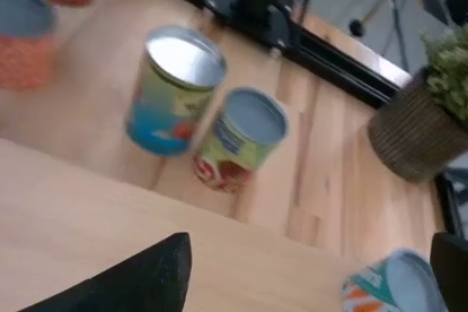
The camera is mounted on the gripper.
1. To crop away whatever lies beyond the Tomato can at (x=184, y=67), on the side opposite the bluish-grey lid at (x=0, y=7), which edge of the image would you trim, left or right?
right
2. Is the Tomato can at (x=184, y=67) inside a full-height crop that spans from the image's right edge to the gripper?
no
3. If a hook dragged the bluish-grey lid at (x=0, y=7) horizontally until it lined up with the picture's centre, would it move right or left?
right
4. Picture a shutter sliding up over the image from the bottom. Which gets covered first: the Tomato can at (x=184, y=67) or the bluish-grey lid at (x=0, y=7)?
the Tomato can
